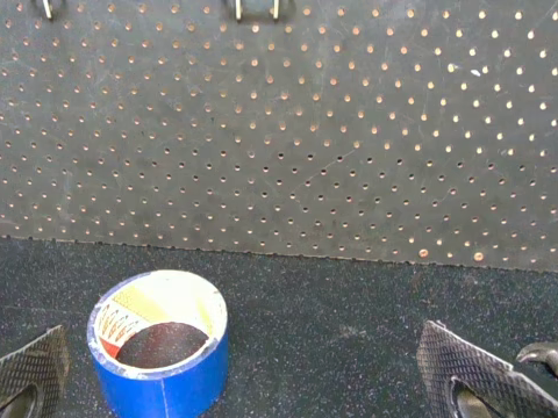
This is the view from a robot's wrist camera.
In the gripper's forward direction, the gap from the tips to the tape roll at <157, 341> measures 0.133 metres.
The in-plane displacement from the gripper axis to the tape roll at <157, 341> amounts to 0.069 metres left and 0.150 metres down.
